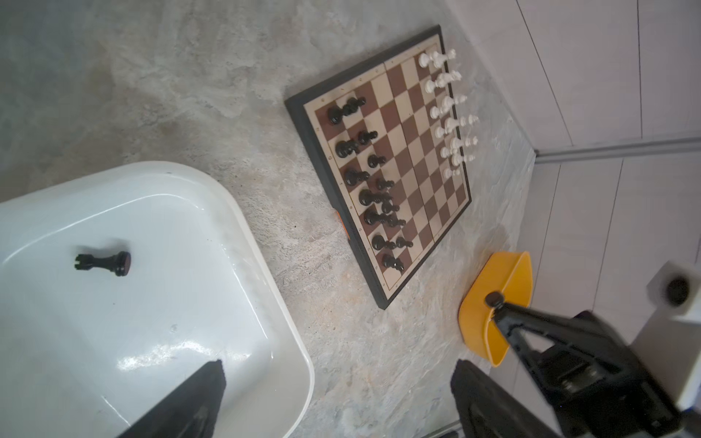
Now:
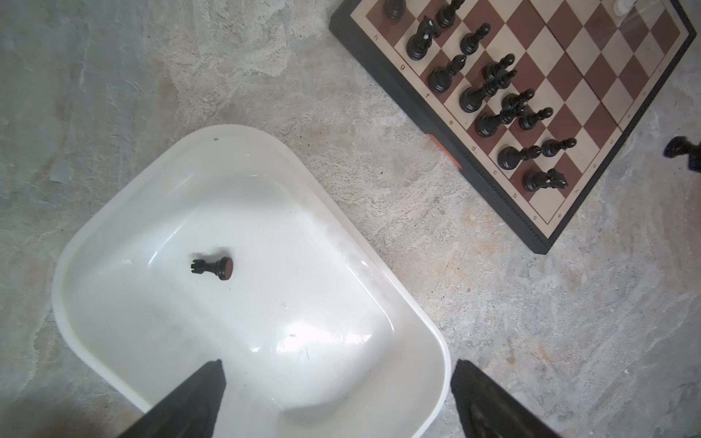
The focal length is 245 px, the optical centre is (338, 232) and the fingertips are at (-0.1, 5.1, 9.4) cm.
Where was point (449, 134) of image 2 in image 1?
[348, 214]
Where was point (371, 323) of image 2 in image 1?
[254, 350]
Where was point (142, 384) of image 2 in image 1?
out of view
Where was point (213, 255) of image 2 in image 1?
[106, 249]
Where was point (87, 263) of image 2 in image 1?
out of view
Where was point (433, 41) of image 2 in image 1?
[354, 151]
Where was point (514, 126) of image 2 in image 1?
[385, 222]
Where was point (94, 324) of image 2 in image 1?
out of view
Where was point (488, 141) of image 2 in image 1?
[369, 227]
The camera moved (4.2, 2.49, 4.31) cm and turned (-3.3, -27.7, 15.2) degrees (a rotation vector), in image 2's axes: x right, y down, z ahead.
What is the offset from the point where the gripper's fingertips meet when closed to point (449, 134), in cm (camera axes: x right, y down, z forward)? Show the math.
In image 1: (348, 214)
Lens distortion: small, but non-square pixels can throw off triangulation
Estimated depth: about 22.2 cm
Right of the camera: about 10.1 cm
Down from the camera: about -8.4 cm
From the fingertips = (right, down, depth) - fingertips = (10.1, -8.4, 22.2) - (-0.1, 5.1, 9.4) = (10.2, -13.5, 12.8) cm
Between the fingers? no
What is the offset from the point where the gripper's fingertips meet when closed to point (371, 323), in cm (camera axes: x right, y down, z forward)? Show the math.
In image 1: (254, 350)
Lens distortion: small, but non-square pixels can throw off triangulation
Estimated depth: about 23.7 cm
Right of the camera: about 3.2 cm
Down from the camera: about 8.2 cm
From the fingertips = (right, down, depth) - fingertips = (3.2, 8.2, 23.7) - (-0.1, 5.1, 9.4) = (3.3, 3.1, 14.3) cm
Between the fingers? no
